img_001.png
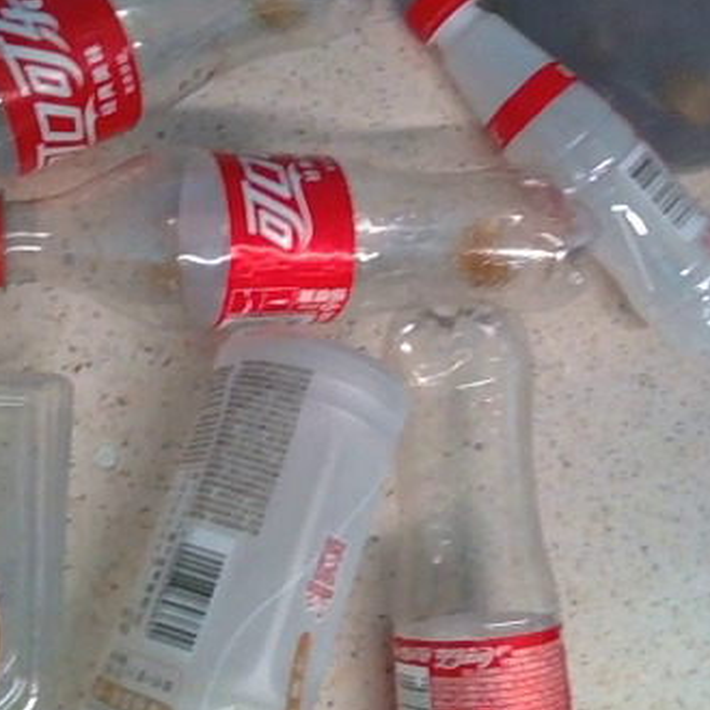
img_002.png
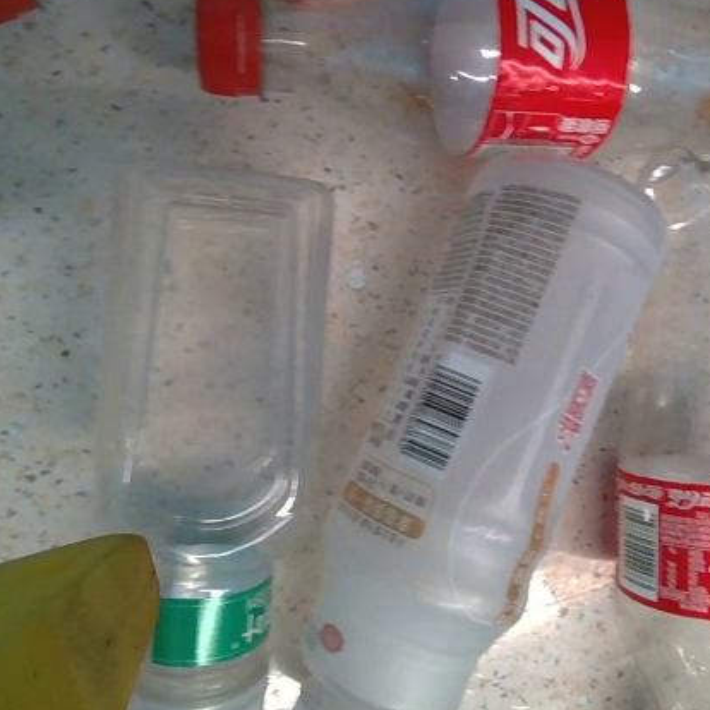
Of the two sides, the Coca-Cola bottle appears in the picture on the right.
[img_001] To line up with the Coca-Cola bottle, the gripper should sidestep left.
